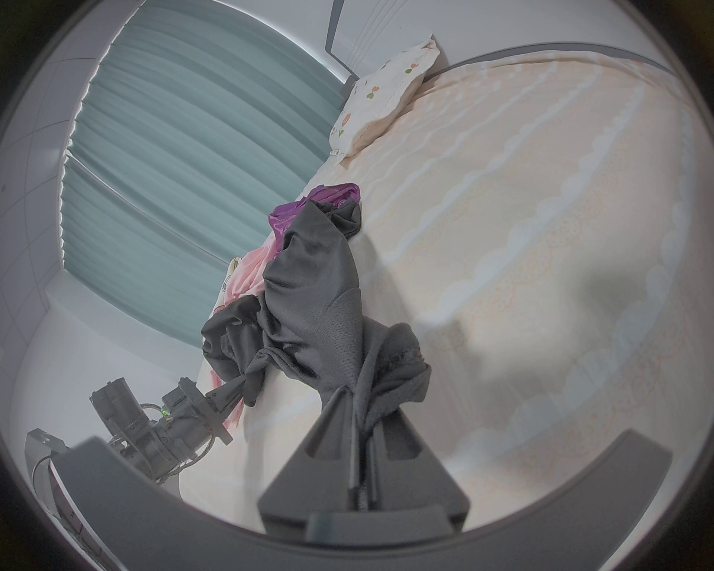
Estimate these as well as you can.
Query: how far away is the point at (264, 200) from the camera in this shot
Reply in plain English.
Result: I'd say 133 cm.
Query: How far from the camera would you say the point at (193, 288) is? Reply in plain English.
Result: About 164 cm.
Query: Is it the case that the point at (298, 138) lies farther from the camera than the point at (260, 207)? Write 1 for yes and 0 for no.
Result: 0
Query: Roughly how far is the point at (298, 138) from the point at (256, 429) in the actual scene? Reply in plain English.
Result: I'd say 155 cm.
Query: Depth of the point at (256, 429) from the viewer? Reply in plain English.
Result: Maybe 20 cm.
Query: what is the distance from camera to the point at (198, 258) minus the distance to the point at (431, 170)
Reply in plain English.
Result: It's 128 cm deeper.
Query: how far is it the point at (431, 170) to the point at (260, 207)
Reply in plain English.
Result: That's roughly 152 cm.
